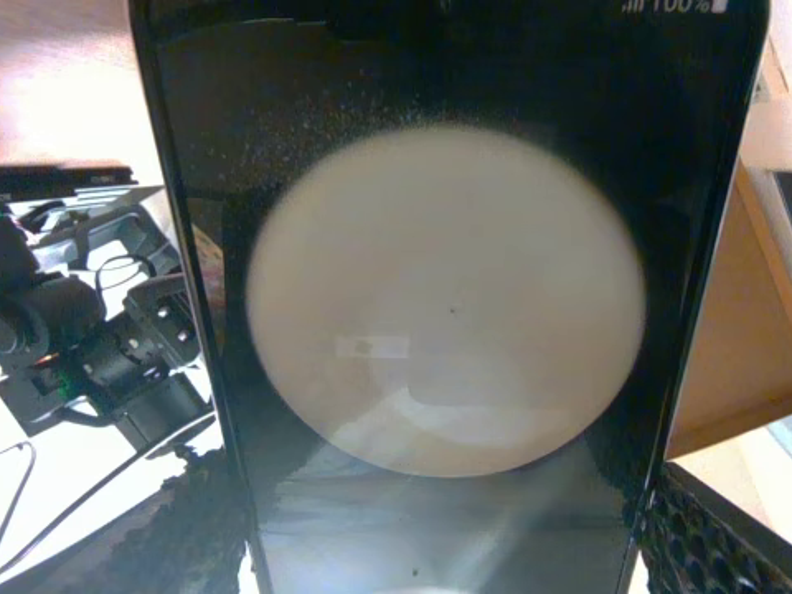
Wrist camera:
The phone @ 452,314 sits 7.5 centimeters from the camera.
For the arm to point straight at the phone @ 452,314, its up/down shift in the gripper's own frame is 3.7 centimeters up.
I need to move sideways to line up with the phone @ 452,314, and the move is 0.1 centimeters right.
